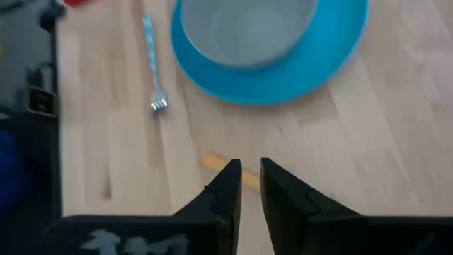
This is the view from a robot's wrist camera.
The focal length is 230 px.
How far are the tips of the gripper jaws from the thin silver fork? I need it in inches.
10.2 in
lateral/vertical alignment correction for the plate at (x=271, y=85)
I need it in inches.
right 1.7 in / up 0.2 in
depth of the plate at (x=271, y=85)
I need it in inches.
11.3 in
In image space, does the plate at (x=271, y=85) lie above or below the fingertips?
above
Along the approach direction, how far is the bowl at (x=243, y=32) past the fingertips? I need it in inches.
9.8 in
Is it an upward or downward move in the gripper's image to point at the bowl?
up
